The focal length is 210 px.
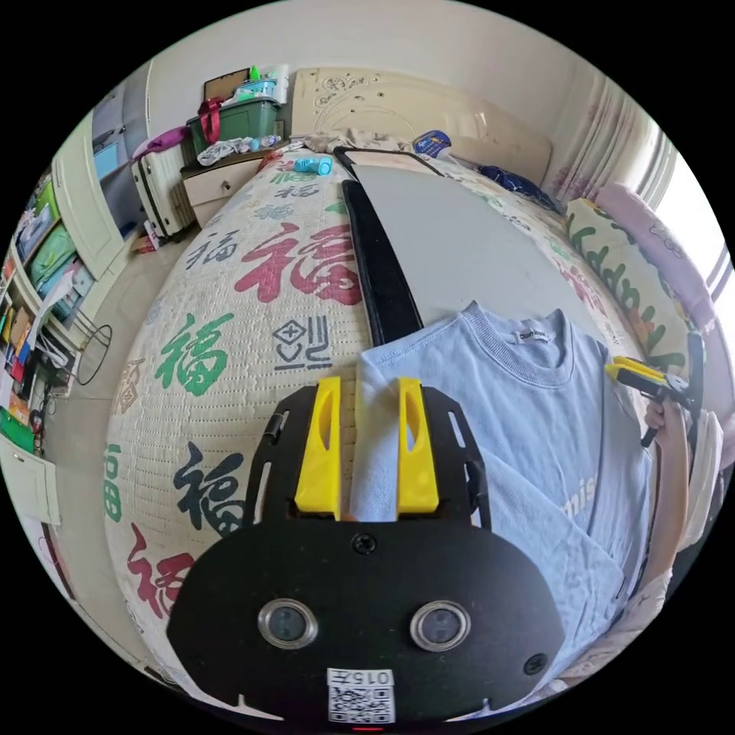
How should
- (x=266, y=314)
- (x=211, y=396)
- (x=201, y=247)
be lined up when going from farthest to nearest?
1. (x=201, y=247)
2. (x=266, y=314)
3. (x=211, y=396)

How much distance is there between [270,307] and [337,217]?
307 millimetres

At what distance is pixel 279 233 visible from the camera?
36.8 cm

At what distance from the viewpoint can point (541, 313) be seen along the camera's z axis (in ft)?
1.083

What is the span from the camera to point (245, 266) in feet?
1.028

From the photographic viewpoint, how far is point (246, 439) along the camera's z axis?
0.192m

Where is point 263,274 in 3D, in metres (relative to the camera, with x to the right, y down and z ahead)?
(-0.174, -0.164, 0.305)

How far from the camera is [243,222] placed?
39.1 cm

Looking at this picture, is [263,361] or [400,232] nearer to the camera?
[263,361]

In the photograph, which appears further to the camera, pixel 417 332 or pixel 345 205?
pixel 345 205

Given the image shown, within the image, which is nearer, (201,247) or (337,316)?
(337,316)

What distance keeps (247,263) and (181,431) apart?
0.294m

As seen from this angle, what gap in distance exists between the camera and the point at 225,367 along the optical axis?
226 millimetres

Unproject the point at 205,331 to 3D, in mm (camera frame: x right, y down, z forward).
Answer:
(-233, -62, 248)

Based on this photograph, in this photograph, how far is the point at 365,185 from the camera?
0.525 m

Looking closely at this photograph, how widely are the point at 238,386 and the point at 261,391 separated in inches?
1.24

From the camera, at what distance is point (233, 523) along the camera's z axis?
0.153 m

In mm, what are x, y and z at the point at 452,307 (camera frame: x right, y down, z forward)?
(120, -98, 292)

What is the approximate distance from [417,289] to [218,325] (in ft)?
0.961

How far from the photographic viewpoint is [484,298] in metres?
0.314

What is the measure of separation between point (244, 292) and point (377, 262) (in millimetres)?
217

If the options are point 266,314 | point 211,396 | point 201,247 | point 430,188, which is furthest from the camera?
point 430,188

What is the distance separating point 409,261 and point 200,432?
388mm
